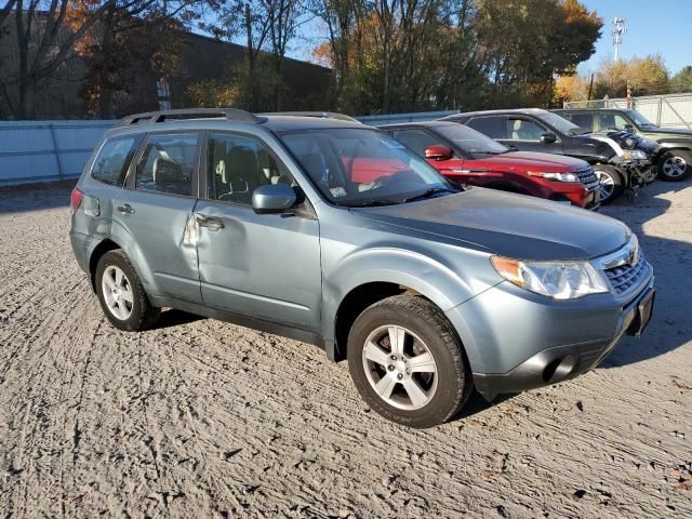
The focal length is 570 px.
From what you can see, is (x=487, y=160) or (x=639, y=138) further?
(x=639, y=138)

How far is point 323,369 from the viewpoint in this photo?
4.10 metres

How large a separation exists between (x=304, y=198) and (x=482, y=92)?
117 ft

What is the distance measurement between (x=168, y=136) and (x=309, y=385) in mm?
2283

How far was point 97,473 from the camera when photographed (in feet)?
9.66

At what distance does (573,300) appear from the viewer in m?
2.94

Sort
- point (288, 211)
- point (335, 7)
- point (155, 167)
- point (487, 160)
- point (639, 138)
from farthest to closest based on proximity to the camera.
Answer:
point (335, 7) → point (639, 138) → point (487, 160) → point (155, 167) → point (288, 211)

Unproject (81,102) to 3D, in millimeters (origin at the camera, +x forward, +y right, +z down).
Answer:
(28172, -13027, -7752)

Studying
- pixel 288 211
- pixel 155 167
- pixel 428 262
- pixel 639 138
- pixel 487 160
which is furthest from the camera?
pixel 639 138

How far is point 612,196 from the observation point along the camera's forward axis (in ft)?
33.6

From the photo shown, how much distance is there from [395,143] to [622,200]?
306 inches

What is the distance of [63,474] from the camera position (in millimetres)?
2945

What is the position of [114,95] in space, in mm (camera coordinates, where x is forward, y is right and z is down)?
(27641, -11213, -7920)

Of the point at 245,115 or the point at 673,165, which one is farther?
the point at 673,165

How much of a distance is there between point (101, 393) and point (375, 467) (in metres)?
2.02

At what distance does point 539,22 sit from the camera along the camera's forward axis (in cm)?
3619

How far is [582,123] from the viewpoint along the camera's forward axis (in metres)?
12.3

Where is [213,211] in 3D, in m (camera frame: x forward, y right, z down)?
(4.04, -0.94, -0.34)

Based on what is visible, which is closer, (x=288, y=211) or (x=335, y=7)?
(x=288, y=211)

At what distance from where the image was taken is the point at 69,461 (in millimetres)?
3061

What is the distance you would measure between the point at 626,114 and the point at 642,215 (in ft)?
14.2

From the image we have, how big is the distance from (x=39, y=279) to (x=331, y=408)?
4.83 metres

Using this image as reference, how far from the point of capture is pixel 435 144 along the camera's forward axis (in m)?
8.28
